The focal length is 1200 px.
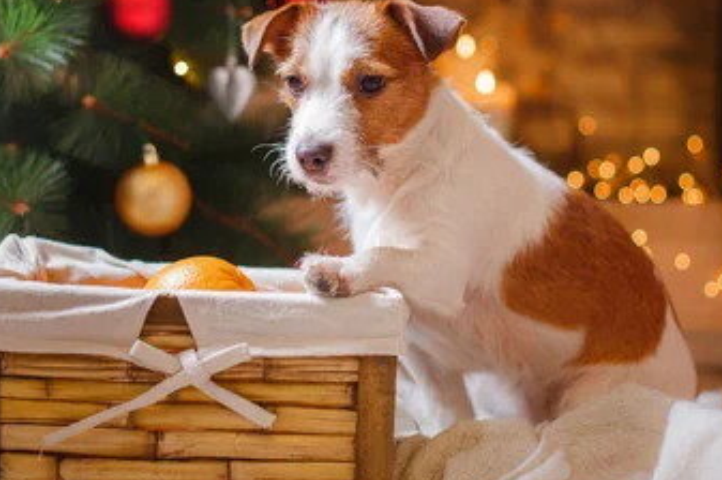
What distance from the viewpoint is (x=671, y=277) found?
3.52 m

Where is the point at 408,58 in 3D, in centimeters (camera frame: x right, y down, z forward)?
(8, -30, 194)

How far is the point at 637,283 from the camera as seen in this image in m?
2.15

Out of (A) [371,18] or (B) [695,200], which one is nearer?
(A) [371,18]

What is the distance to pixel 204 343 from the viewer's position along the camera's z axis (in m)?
1.68

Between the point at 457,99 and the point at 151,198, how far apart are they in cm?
71

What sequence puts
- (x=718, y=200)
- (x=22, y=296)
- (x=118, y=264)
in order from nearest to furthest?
(x=22, y=296) → (x=118, y=264) → (x=718, y=200)

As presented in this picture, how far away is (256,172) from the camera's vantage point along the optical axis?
2633mm

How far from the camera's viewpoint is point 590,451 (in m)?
1.92

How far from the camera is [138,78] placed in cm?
241

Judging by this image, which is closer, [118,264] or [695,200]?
[118,264]

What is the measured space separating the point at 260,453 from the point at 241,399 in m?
0.08

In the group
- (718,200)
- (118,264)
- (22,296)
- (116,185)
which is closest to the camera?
(22,296)

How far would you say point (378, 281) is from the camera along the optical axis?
1.84m

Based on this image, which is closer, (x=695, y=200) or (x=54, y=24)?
(x=54, y=24)

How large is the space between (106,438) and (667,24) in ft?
8.14

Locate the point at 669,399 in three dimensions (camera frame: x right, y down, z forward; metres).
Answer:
(0.51, 0.26, 2.00)

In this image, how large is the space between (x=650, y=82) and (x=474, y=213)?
6.01ft

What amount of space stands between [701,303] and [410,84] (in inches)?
73.4

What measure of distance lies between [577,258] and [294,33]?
63 cm

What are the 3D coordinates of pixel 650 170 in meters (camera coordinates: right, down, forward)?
(0.88, -0.21, 3.62)

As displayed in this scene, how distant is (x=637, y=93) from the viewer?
363cm

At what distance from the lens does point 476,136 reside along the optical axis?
2.06 meters
